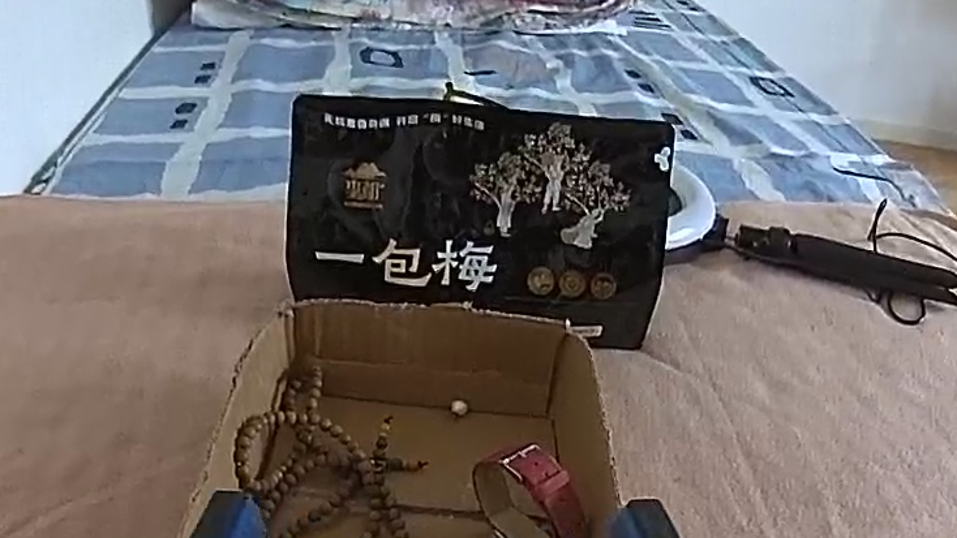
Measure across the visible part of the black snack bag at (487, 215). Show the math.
Real size: about 23.6 cm
Edge pixels: (288, 190), (665, 238)
Apparent size = sqrt((665 - 288)^2 + (238 - 190)^2) = 380 px
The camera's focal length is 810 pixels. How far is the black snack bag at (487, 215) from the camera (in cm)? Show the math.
Distance = focal length * real size / apparent size = 810 * 23.6 / 380 = 50.3 cm
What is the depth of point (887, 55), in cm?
174.9
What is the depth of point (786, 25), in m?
1.706
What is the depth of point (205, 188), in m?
0.709
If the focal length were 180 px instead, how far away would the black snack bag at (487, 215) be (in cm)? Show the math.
Distance = focal length * real size / apparent size = 180 * 23.6 / 380 = 11.2 cm
